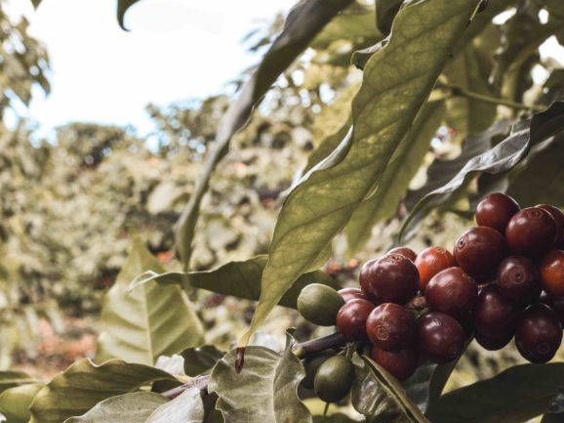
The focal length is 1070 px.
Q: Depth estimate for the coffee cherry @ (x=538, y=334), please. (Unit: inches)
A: 11.0 inches
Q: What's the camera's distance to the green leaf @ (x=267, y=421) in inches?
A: 10.6 inches
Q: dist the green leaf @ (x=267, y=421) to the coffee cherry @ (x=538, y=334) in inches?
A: 2.9 inches
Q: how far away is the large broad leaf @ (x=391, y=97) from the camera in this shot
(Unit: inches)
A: 9.7 inches
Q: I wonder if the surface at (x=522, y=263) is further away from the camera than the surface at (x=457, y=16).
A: yes
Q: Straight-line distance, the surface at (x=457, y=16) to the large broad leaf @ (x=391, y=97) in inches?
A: 0.9 inches
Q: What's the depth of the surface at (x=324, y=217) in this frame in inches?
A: 10.0 inches
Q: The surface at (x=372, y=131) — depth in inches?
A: 9.8 inches
